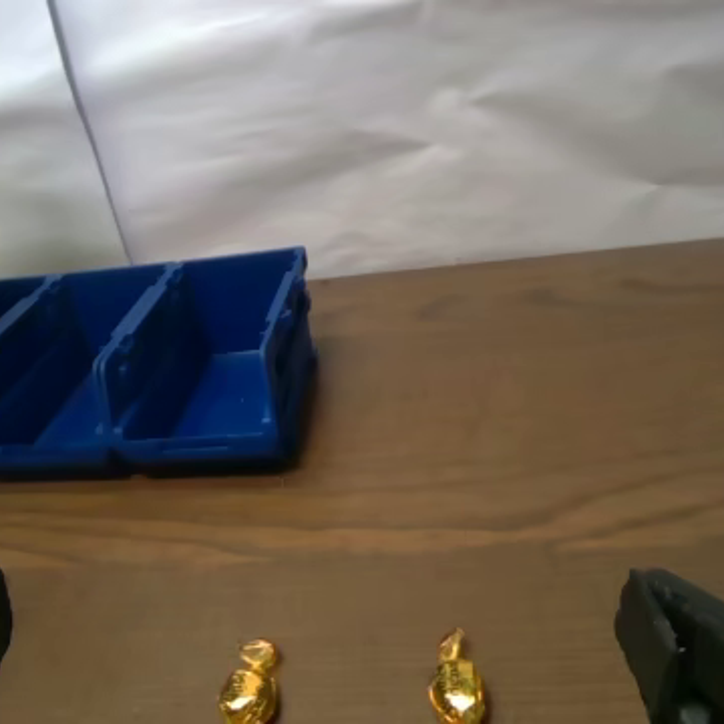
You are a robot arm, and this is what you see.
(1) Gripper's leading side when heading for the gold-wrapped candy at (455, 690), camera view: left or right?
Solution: Right
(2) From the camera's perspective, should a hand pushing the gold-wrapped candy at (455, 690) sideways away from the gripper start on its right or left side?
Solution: Left
